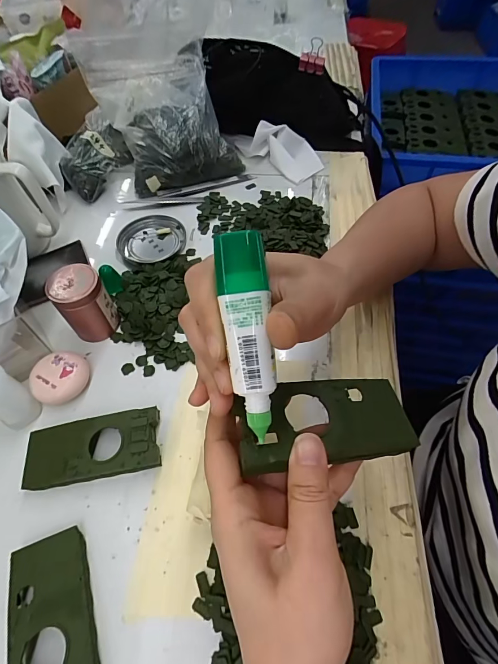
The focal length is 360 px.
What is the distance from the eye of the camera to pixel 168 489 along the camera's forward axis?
0.28m

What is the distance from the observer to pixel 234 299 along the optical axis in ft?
0.53

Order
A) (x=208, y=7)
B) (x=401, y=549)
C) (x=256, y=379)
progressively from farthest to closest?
1. (x=208, y=7)
2. (x=401, y=549)
3. (x=256, y=379)

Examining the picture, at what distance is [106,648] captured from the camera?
229mm

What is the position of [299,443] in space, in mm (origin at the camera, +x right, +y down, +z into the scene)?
(25, 55, 178)

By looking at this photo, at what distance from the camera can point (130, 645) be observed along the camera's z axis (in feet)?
0.75

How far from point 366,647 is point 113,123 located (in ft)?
1.89

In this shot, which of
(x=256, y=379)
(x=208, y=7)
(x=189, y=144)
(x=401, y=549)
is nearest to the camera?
(x=256, y=379)

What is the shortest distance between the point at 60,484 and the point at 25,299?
0.20m

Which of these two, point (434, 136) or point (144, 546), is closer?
point (144, 546)

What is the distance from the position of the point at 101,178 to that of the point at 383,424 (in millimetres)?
447

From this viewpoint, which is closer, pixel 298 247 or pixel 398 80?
pixel 298 247

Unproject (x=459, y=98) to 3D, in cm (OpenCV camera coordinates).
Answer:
(42.2, -46.8, 72.4)

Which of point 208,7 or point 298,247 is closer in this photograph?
point 298,247

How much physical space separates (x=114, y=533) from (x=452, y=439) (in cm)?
27.7

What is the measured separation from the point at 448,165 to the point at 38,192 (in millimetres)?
541

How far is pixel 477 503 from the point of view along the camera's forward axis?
0.26 m

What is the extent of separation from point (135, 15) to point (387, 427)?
0.57 m

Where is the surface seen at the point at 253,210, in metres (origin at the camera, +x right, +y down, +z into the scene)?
(0.005, -0.154, 0.457)

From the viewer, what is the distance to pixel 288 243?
1.299 feet

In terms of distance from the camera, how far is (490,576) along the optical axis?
0.24 m

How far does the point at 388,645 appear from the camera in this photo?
0.738ft

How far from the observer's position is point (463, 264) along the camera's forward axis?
14.21 inches
